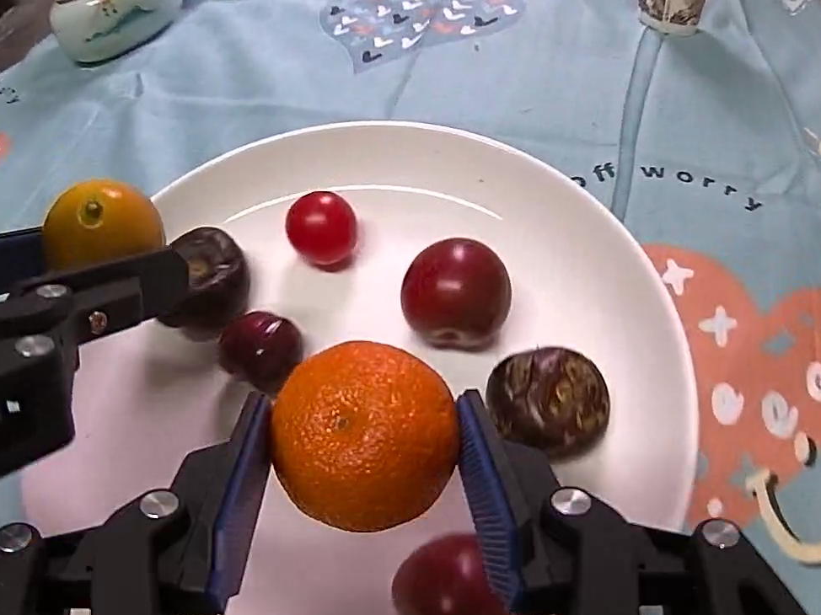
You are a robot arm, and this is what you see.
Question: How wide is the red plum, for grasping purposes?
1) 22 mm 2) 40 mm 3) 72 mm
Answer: 2

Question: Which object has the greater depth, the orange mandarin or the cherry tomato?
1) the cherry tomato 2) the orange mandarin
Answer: 1

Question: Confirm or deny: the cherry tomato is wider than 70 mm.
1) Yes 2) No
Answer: 2

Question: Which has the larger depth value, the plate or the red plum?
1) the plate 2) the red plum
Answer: 1

